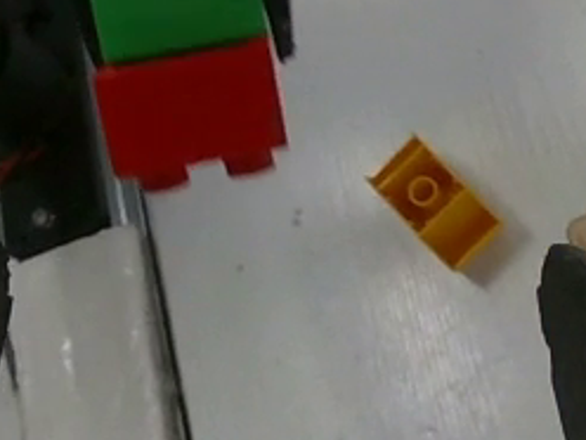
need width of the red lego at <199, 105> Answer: 2.0 cm.
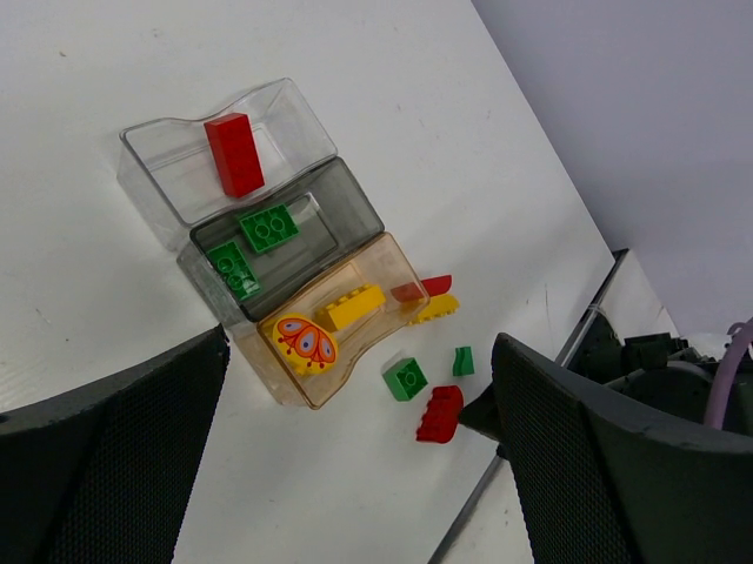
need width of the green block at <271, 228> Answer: 4.4 cm.
